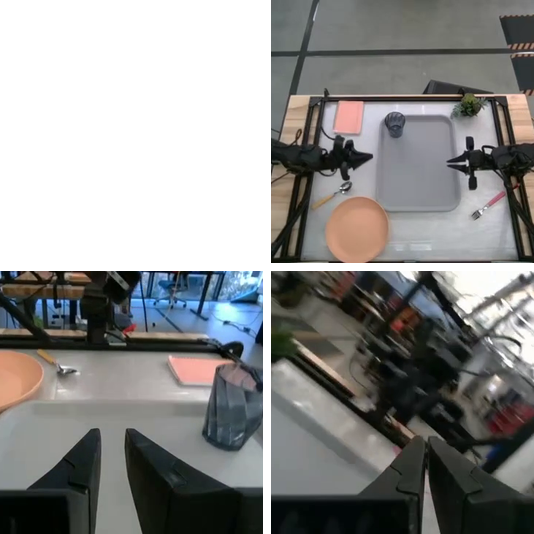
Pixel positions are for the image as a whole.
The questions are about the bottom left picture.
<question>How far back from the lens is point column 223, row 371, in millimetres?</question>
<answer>Approx. 373 mm</answer>
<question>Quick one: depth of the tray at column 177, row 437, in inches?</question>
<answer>Approx. 15.6 in</answer>
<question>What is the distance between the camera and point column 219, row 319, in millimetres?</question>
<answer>Approx. 3931 mm</answer>
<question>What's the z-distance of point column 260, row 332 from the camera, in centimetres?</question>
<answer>Approx. 326.9 cm</answer>
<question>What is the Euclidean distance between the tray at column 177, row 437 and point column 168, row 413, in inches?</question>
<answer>Approx. 2.3 in</answer>
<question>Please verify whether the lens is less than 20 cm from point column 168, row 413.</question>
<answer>No</answer>
